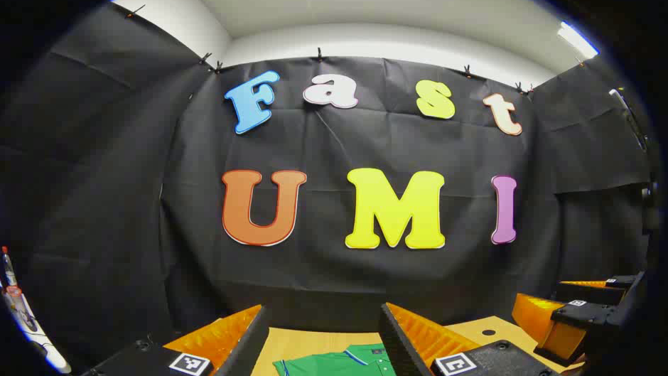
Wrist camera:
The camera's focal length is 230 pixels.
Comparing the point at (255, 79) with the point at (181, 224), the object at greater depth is the point at (255, 79).
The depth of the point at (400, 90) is 77.2 centimetres.
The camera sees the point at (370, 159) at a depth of 70.7 centimetres.
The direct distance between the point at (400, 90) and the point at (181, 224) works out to 93.3 centimetres.
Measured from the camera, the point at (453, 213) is 65.9 centimetres away.
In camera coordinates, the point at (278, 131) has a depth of 74.0 centimetres.
